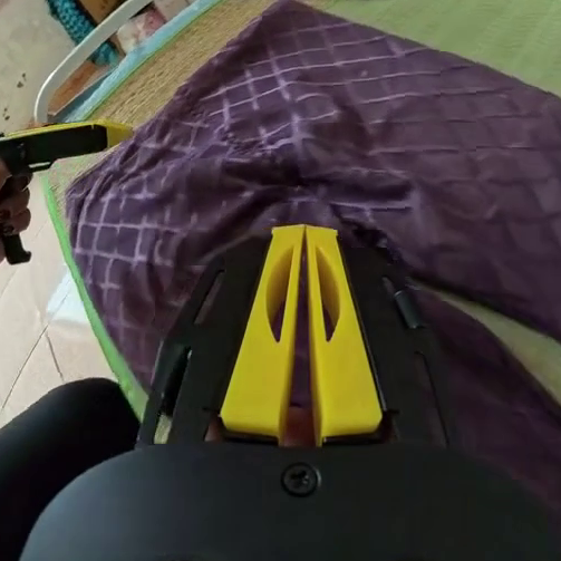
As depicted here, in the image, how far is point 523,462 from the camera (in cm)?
16.6

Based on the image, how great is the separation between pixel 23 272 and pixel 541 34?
93.73 inches

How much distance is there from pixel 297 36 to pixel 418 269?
359 millimetres

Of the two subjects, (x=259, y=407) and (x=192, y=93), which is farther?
(x=192, y=93)

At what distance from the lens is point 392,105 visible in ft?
0.871

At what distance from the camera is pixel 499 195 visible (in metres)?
0.207

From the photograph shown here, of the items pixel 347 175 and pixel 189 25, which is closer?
pixel 347 175

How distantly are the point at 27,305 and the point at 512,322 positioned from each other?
210.1 centimetres

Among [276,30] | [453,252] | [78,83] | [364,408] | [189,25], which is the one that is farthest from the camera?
[78,83]

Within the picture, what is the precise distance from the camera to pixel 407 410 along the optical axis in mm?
63

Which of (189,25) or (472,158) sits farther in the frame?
(189,25)

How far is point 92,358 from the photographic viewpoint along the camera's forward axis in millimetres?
1208

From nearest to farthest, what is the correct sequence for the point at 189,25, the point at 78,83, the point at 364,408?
1. the point at 364,408
2. the point at 189,25
3. the point at 78,83

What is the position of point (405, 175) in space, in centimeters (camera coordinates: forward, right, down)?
(23.5, 10.3, -8.5)

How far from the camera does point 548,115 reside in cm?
20.3

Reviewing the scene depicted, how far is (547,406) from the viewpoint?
0.551 feet

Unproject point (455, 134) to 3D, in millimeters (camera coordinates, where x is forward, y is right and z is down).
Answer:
(233, 157, -128)

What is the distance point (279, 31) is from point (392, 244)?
1.181ft

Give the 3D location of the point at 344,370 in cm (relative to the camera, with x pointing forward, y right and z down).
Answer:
(7.2, 1.5, 2.2)

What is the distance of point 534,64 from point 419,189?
0.253 m

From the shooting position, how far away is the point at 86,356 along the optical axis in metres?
1.224

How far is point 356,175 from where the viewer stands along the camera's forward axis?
0.246 metres

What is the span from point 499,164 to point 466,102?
0.080 meters
